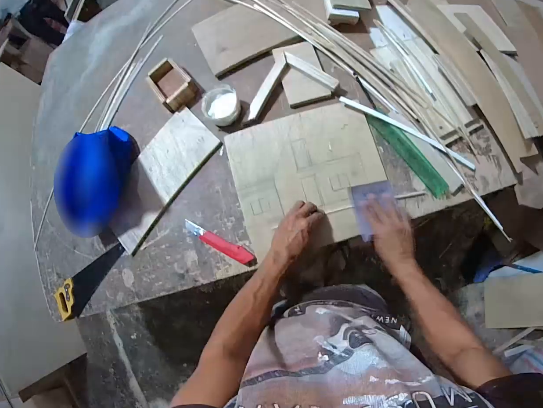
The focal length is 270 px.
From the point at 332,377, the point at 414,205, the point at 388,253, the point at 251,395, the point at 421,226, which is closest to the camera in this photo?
the point at 251,395

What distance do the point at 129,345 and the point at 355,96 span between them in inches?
77.75

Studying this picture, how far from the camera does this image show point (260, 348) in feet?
1.02

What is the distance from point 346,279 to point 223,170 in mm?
855

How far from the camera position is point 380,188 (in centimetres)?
57.3

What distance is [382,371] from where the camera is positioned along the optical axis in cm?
20.9

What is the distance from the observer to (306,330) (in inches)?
13.76

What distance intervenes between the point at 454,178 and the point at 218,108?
666mm

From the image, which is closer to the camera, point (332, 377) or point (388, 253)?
point (332, 377)

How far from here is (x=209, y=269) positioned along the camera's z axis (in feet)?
2.00

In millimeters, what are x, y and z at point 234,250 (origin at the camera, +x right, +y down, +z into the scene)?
(-82, 100, 587)

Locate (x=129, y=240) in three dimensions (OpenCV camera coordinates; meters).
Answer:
(-0.375, 0.084, 0.630)

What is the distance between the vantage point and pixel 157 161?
25.23 inches

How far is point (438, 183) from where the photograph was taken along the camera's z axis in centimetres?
55.5

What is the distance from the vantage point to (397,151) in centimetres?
57.9

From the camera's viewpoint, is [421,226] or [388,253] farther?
[421,226]

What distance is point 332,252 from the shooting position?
1.35 m

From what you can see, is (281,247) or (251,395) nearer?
(251,395)

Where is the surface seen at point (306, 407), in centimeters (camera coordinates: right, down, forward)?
(2.0, 17.6, 18.6)

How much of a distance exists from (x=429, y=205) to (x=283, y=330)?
1.468 ft

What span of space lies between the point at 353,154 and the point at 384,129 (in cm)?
10.2

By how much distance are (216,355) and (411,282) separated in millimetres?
367

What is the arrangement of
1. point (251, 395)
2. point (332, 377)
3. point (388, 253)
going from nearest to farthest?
1. point (251, 395)
2. point (332, 377)
3. point (388, 253)
